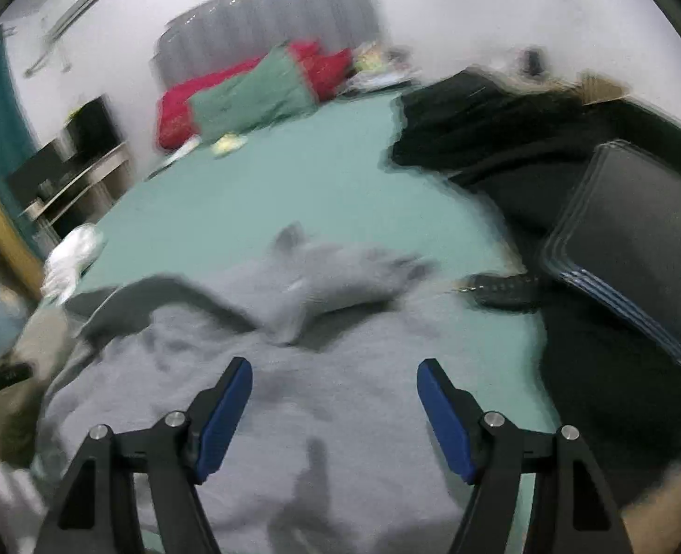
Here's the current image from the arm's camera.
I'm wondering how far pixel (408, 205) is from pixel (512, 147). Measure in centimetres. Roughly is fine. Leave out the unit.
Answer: 19
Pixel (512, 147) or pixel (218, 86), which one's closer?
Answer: pixel (512, 147)
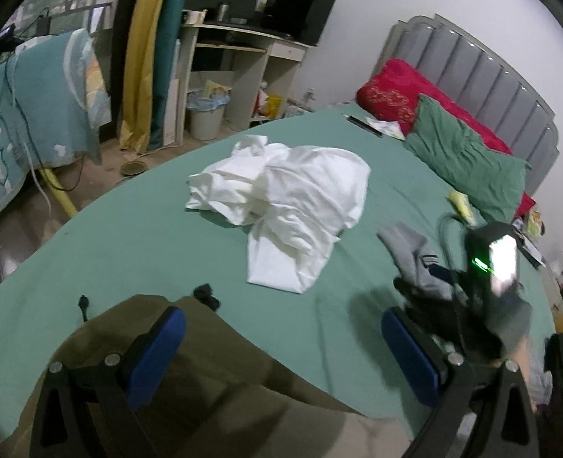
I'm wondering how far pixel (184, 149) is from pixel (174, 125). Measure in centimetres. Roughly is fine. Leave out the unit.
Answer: 15
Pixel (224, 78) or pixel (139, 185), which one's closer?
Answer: pixel (139, 185)
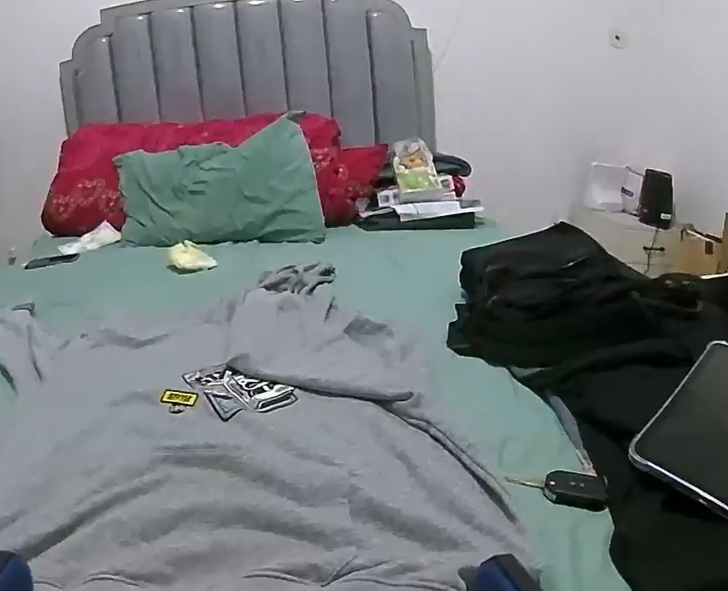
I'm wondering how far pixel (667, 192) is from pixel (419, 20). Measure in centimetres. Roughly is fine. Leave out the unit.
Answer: 134
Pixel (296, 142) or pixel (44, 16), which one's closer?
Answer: pixel (296, 142)
